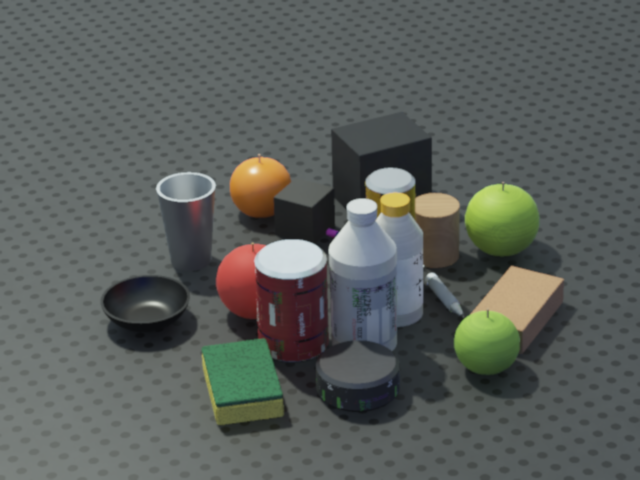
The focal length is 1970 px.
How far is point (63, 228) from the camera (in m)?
2.299
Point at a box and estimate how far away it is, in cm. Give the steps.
Location: (378, 152)
Edge pixels: (332, 167), (431, 151)
Span in pixels = sqrt((431 - 332)^2 + (167 - 151)^2) = 100 px
Physical span: about 12.2 cm
Depth = focal length * physical span / span in pixels = 1970 * 12.2 / 100 = 240.3 cm
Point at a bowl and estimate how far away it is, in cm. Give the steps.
Location: (145, 302)
Edge pixels: (100, 303), (187, 303)
Span in pixels = 187 - 100 = 87 px
Physical span: about 9.3 cm
Depth = focal length * physical span / span in pixels = 1970 * 9.3 / 87 = 210.6 cm
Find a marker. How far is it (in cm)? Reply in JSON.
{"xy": [444, 294], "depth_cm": 213.0}
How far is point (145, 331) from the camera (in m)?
2.089
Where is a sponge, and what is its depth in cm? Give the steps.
Location: (242, 382)
Edge pixels: (207, 386), (277, 376)
Span in pixels = sqrt((277 - 207)^2 + (386 - 376)^2) = 71 px
Physical span: about 7.0 cm
Depth = focal length * physical span / span in pixels = 1970 * 7.0 / 71 = 194.2 cm
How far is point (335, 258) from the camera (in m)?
2.003
